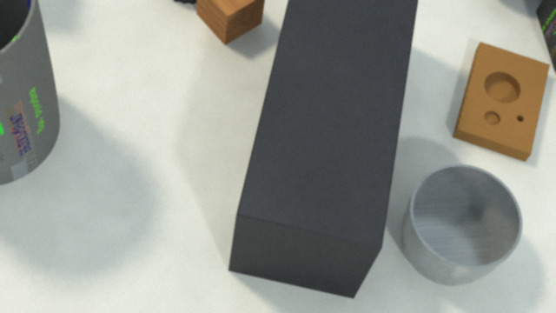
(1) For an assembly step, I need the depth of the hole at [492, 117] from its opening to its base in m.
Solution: ~0.003 meters
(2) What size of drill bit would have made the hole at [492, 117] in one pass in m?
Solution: ~0.010 meters
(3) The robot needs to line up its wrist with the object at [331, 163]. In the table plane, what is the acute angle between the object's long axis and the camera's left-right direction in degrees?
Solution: ~79 deg
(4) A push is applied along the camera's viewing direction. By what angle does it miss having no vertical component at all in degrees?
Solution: ~61 deg
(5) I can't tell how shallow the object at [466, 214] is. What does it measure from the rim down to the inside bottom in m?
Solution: ~0.037 meters
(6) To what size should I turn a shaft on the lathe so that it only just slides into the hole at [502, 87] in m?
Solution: ~0.024 meters
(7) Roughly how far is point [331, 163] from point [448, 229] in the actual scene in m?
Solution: ~0.112 meters
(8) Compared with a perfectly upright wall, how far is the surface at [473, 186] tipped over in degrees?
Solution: ~4 deg
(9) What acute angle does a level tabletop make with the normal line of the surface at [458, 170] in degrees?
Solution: ~2 deg
